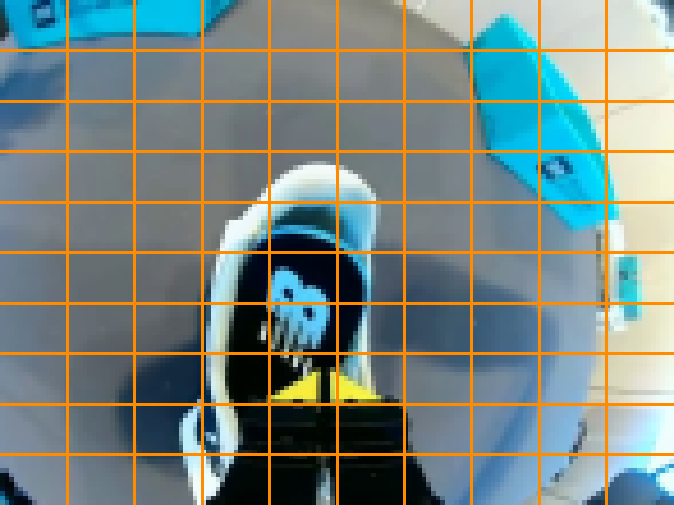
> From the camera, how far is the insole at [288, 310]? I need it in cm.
11.6 centimetres
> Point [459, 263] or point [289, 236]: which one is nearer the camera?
Point [289, 236]
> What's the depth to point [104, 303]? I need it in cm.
14.5 centimetres
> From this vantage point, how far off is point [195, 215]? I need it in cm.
18.4 centimetres
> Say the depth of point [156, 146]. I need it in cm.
17.8 centimetres
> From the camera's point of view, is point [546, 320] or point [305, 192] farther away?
Point [546, 320]
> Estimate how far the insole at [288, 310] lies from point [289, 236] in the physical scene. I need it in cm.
3.4 centimetres
